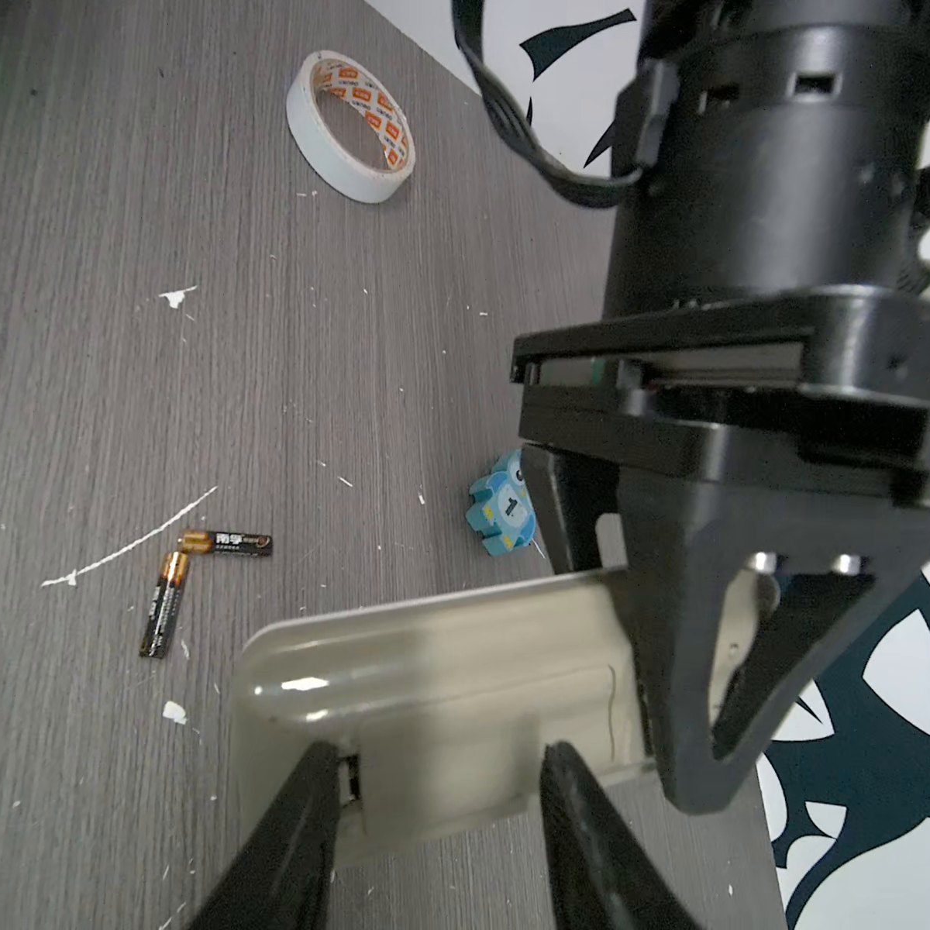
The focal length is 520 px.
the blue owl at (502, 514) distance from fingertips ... 280 millimeters
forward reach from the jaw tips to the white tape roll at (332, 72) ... 394 millimeters
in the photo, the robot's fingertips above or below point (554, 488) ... below
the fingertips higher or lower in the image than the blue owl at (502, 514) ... lower
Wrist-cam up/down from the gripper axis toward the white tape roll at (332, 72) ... up
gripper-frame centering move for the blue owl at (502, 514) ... right 44 millimeters, then down 106 millimeters
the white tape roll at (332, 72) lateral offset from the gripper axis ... left 76 millimeters
